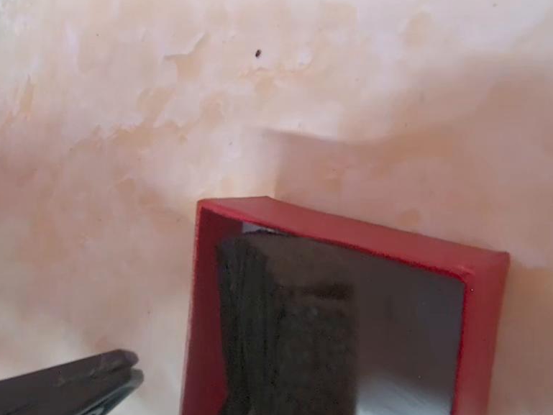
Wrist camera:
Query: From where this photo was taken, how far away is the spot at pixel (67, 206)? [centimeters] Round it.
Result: 25 cm, roughly.
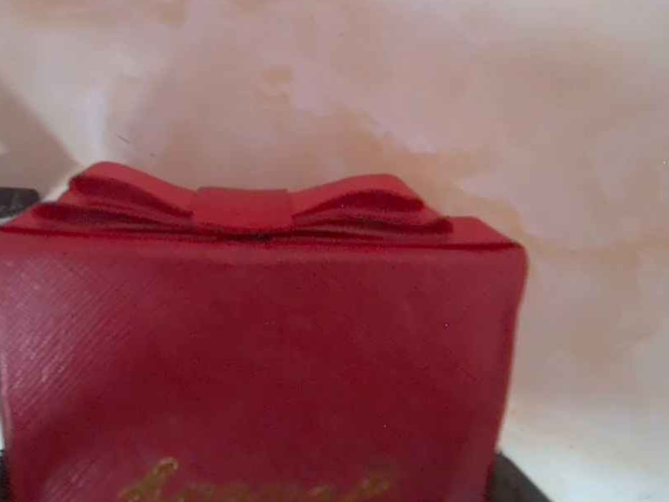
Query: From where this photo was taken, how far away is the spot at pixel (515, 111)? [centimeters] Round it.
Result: 12 cm, roughly.
